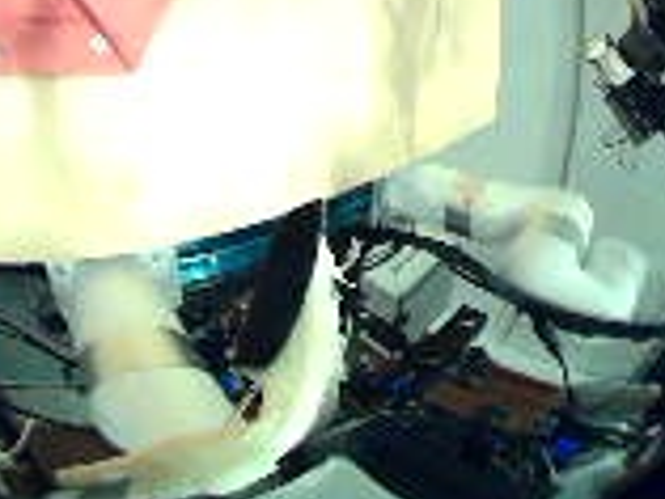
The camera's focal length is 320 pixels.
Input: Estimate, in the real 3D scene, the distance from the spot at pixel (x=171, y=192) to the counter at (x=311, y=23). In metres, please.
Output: 0.21 metres
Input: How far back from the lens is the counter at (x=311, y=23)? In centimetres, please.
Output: 26 centimetres
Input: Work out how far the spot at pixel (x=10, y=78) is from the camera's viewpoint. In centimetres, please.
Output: 14 centimetres
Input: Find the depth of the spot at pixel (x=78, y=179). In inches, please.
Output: 8 inches
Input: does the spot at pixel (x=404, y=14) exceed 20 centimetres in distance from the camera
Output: yes
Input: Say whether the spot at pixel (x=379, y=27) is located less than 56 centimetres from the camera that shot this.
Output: yes
